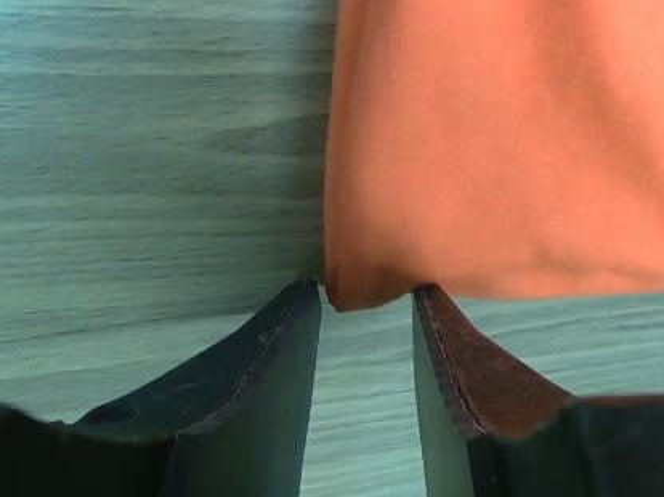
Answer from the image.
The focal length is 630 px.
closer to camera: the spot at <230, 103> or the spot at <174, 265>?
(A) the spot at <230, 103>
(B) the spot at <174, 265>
(A)
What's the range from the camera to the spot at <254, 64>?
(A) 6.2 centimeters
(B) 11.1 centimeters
(B)
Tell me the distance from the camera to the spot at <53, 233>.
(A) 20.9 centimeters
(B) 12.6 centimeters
(B)
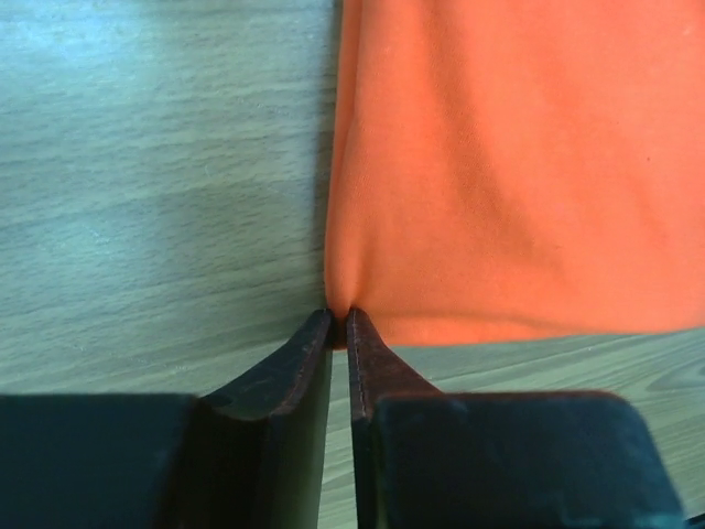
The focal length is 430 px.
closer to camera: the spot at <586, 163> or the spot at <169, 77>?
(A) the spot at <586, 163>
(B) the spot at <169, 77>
(B)
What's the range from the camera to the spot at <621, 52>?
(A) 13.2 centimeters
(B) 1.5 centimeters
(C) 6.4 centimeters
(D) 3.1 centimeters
(A)
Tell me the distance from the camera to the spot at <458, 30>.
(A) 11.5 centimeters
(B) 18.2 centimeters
(A)
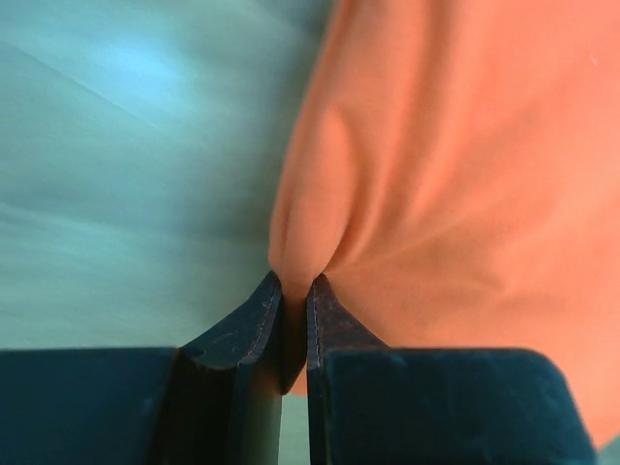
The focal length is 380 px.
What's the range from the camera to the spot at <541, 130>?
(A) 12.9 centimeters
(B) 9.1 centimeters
(A)
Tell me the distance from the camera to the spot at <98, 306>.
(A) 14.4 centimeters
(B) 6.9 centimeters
(A)
